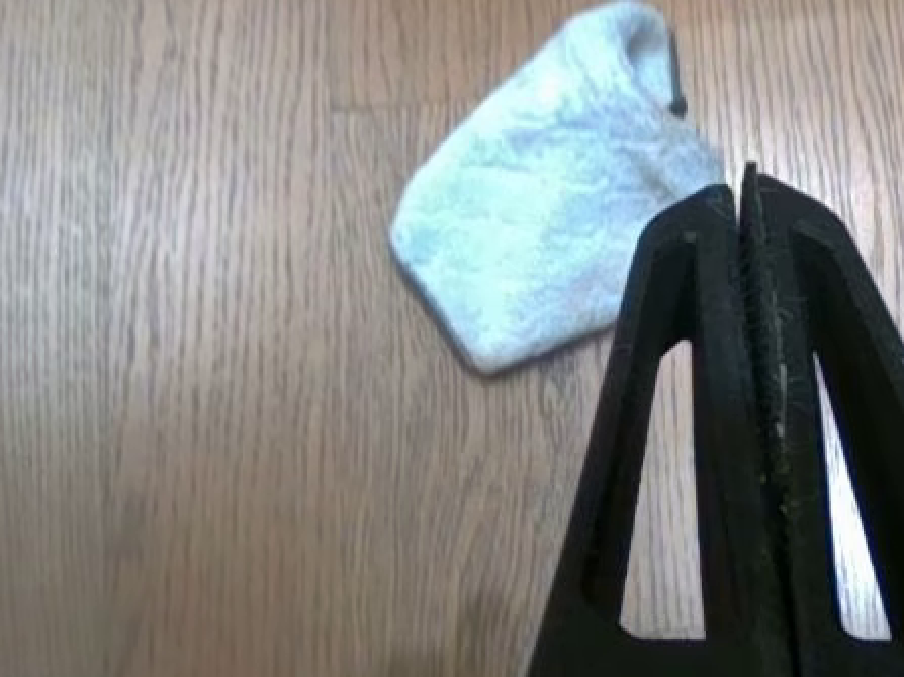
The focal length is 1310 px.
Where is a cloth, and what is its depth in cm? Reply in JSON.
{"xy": [551, 184], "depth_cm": 64.7}
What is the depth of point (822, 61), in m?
0.699
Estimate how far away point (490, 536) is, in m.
0.651
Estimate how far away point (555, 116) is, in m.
0.643
